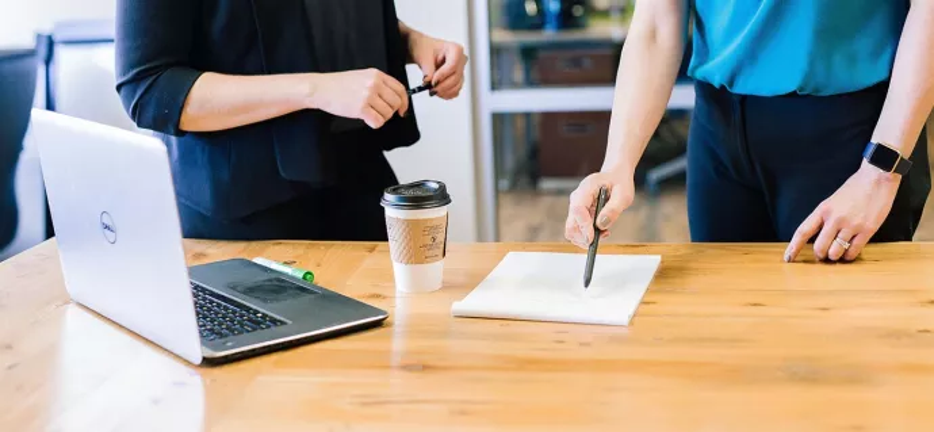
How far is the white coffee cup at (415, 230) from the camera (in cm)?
134.8
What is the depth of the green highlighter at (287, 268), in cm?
143.9
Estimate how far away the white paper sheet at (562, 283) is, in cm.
133.3
